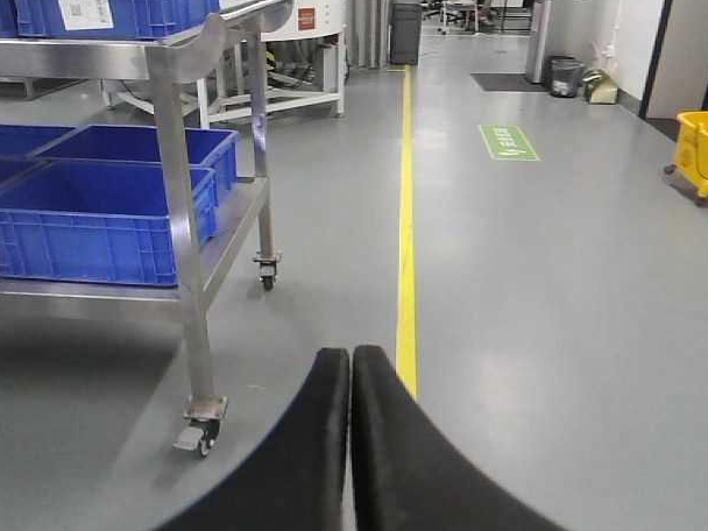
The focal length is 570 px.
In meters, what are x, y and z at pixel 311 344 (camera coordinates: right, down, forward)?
(-0.121, 0.223, 1.639)

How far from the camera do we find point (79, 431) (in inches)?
55.06

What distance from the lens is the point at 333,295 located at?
188.8cm

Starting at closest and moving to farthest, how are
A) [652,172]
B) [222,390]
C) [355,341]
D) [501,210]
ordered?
[222,390]
[355,341]
[501,210]
[652,172]

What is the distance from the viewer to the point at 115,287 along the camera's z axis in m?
1.246

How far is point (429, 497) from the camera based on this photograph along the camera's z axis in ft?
0.223

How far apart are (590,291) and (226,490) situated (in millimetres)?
2112

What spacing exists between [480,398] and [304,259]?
2.935 feet

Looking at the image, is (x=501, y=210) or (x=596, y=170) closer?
(x=501, y=210)

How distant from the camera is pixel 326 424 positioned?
91 mm

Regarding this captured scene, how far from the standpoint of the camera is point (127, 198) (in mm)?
1488

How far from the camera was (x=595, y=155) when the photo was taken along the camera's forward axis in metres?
3.379

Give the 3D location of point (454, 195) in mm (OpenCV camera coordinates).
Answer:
(482, -338, 2745)

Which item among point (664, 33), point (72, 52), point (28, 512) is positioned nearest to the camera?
point (72, 52)

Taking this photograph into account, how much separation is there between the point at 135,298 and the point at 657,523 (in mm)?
1129

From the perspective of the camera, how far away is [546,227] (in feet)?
8.130

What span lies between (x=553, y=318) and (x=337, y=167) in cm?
157.5

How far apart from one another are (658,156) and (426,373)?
8.502 ft

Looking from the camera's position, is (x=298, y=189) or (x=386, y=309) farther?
(x=298, y=189)

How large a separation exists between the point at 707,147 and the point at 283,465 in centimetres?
302.6

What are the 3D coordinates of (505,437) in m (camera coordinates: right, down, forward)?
(0.349, 0.395, 1.346)

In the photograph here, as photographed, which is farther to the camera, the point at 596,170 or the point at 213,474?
the point at 596,170

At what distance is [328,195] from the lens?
106.60 inches
